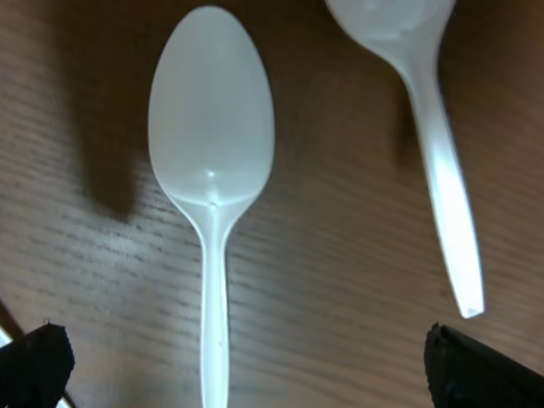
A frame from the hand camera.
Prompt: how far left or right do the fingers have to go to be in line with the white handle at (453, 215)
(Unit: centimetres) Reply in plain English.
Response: Lining my fingers up with the white handle at (453, 215) takes a sideways move of 7.5 cm right.

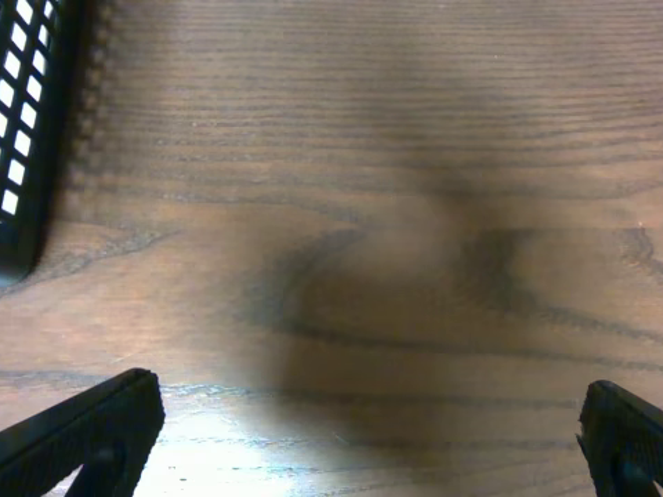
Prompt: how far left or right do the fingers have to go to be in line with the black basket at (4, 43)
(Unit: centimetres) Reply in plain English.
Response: Lining my fingers up with the black basket at (4, 43) takes a sideways move of 13.4 cm left.

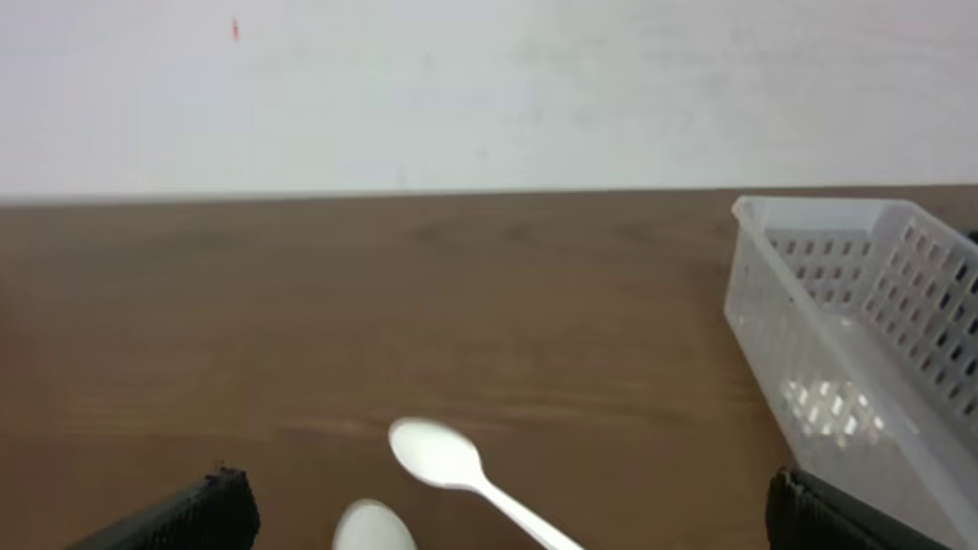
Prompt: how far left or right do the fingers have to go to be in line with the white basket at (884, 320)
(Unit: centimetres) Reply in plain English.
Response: Lining my fingers up with the white basket at (884, 320) takes a sideways move of 27.3 cm right.

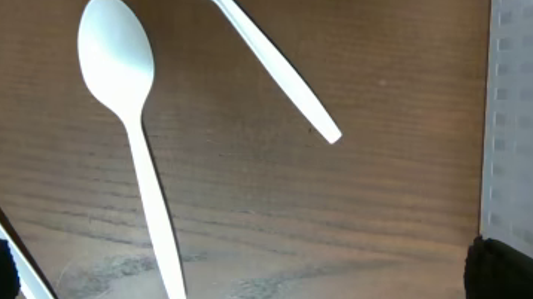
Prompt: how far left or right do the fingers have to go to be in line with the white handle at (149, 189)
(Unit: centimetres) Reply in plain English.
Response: Lining my fingers up with the white handle at (149, 189) takes a sideways move of 4.4 cm left.

